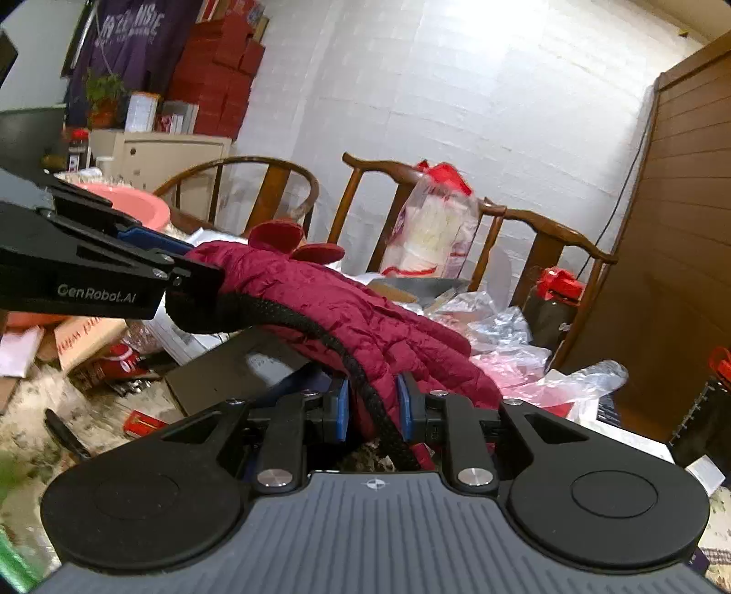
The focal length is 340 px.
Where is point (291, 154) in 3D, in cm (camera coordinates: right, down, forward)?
(-38.6, -64.4, 143.8)

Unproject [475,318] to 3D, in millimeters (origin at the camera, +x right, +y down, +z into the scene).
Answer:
(89, 20, 298)

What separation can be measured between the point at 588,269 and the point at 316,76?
4.570ft

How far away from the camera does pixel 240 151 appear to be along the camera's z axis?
1.492 metres

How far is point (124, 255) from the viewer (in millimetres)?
91

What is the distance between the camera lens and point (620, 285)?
39.84 inches

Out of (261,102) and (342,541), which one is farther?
(261,102)

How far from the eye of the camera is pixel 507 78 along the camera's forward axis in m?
1.026

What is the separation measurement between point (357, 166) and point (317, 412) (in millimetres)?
977

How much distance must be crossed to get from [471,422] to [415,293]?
24.4 cm

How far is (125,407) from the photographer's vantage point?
20.8 cm

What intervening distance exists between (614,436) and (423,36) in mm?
1428

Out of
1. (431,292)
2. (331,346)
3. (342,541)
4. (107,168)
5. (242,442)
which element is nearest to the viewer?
(342,541)

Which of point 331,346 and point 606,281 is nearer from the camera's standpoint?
point 331,346

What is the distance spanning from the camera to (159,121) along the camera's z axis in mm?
1080

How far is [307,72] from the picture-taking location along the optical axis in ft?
4.273

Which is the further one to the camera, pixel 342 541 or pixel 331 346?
pixel 331 346

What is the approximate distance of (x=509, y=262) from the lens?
4.054 ft

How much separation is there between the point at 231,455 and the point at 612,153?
147.0 cm

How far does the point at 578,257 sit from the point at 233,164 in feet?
5.064

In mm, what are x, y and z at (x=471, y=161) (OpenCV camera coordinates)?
(352, -500, 1173)

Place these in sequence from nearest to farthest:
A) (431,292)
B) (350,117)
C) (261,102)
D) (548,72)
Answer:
(431,292)
(548,72)
(350,117)
(261,102)

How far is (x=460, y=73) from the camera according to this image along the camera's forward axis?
1071 millimetres
